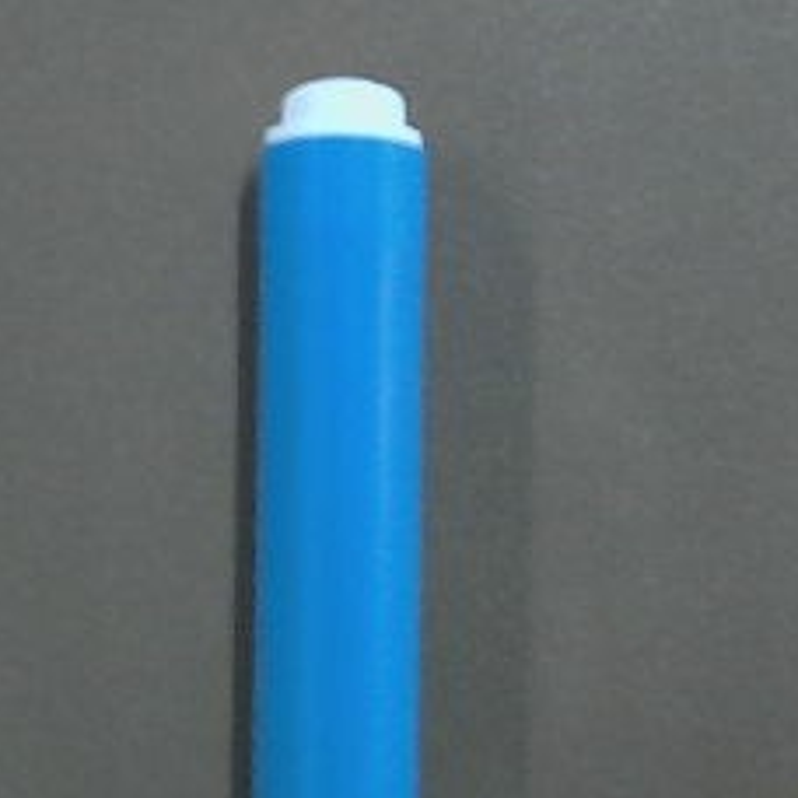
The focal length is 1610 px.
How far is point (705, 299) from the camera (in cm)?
16.2
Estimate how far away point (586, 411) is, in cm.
16.2
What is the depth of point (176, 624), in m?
0.160
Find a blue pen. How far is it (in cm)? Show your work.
Position in the image: (344, 166)
Edges: (257, 622), (418, 624)
Size in the image = √((418 - 257)² + (624 - 622)²) = 161 px
Physical size ≈ 1.5 cm
Distance = focal length × physical size / size in the image = 1610 × 1.5 / 161 = 15.0 cm
